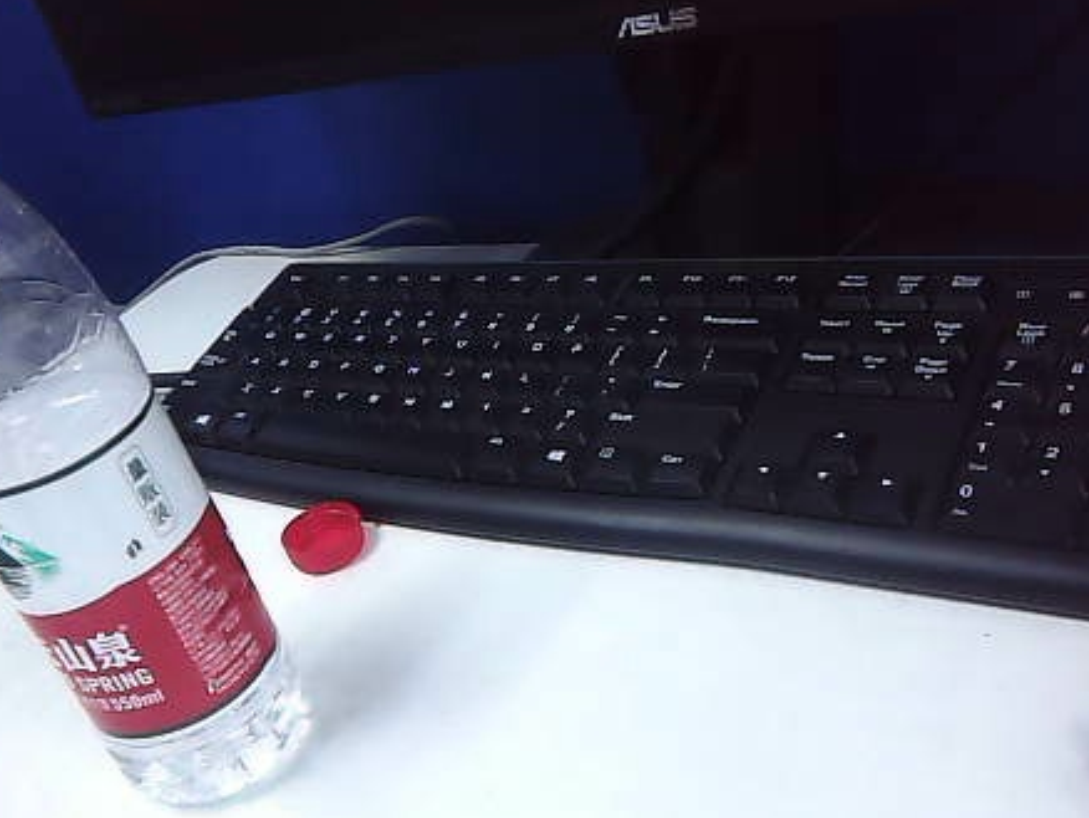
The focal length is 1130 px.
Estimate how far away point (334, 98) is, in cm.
67.1
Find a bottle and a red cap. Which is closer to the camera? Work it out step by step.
Bottle: at (6, 371), depth ~ 26.9 cm
Red cap: at (326, 538), depth ~ 44.6 cm
Comparison: 26.9 < 44.6
Closer to the camera: bottle
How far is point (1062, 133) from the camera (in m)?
0.481
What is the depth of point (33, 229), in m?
0.274
